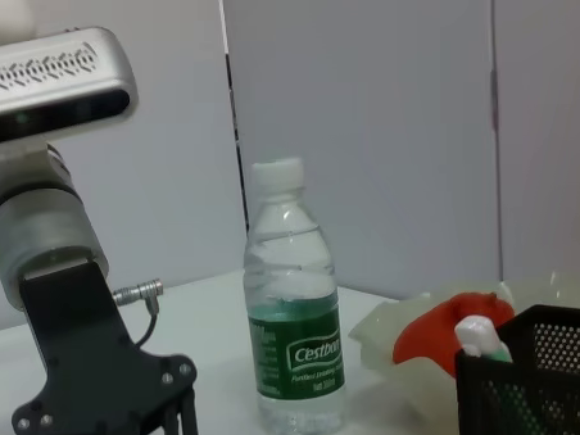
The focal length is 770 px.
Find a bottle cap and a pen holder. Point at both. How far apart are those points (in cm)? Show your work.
Bottle cap: at (280, 176), depth ≈ 47.4 cm
Pen holder: at (531, 411), depth ≈ 29.5 cm
Gap across the image ≈ 14.2 cm
Depth gap = 47.4 − 29.5 = 17.9 cm
Straight-line distance = √(gap across the image² + depth gap²) = √(14.2² + 17.9²) = 22.8 cm
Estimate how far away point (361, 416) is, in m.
0.536
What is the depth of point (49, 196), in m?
0.407
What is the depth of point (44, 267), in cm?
38.5
